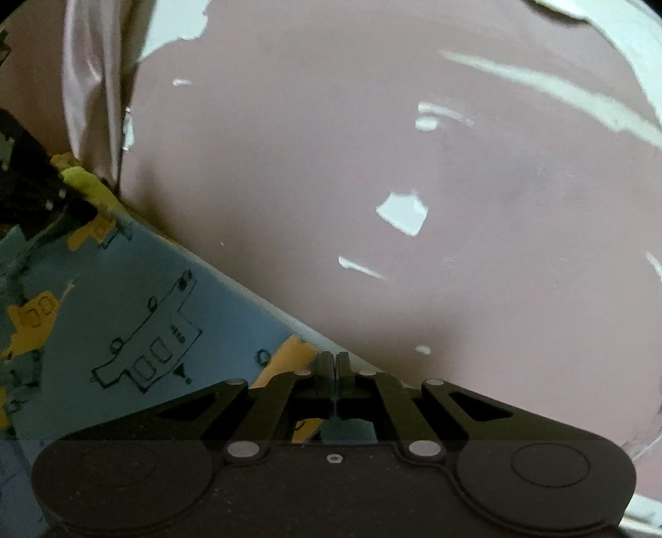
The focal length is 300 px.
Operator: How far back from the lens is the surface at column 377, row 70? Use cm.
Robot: 13.1
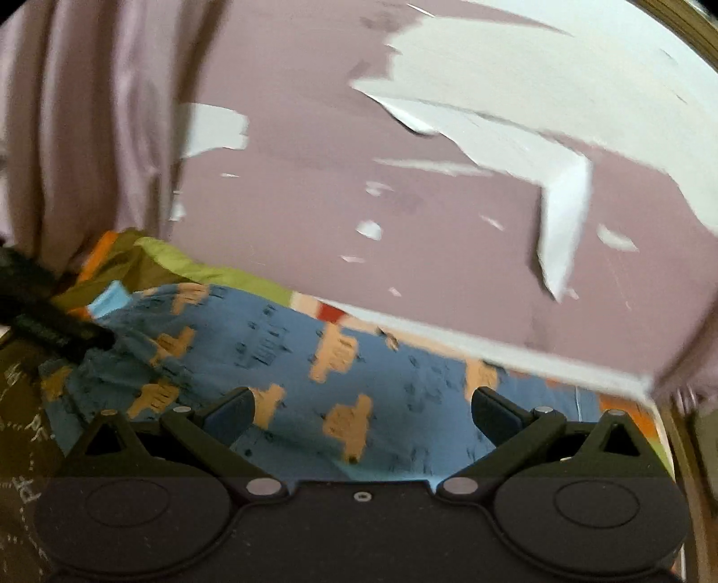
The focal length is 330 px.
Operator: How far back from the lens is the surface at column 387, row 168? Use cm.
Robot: 36.7
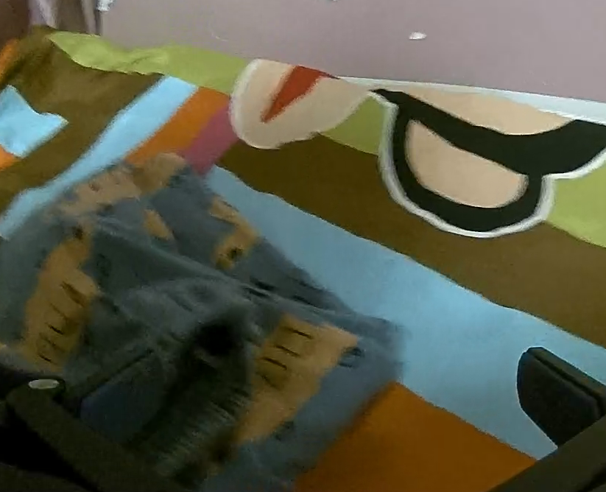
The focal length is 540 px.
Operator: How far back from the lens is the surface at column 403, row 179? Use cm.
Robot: 33.6
